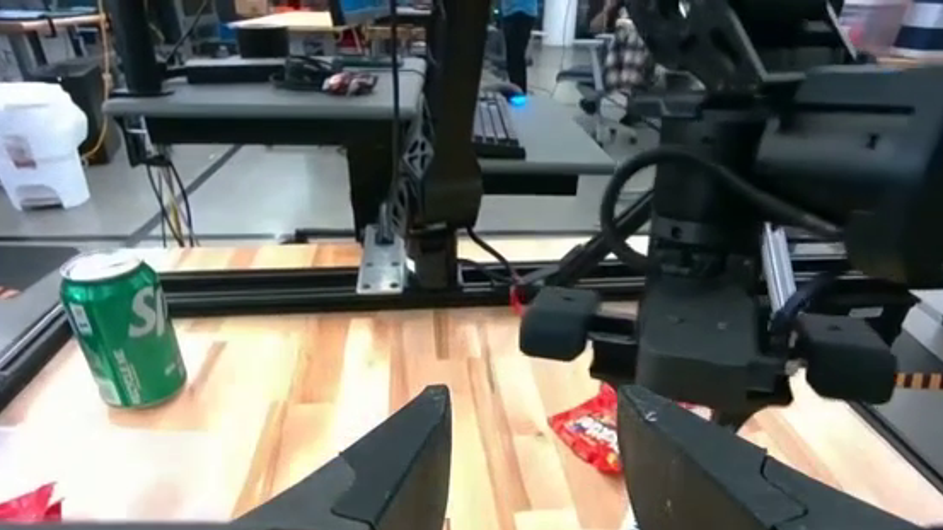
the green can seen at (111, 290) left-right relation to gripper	left
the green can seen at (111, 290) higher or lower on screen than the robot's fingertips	higher
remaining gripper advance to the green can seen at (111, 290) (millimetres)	284
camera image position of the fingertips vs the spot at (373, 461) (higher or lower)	higher
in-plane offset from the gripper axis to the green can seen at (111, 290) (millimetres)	left: 285, down: 67
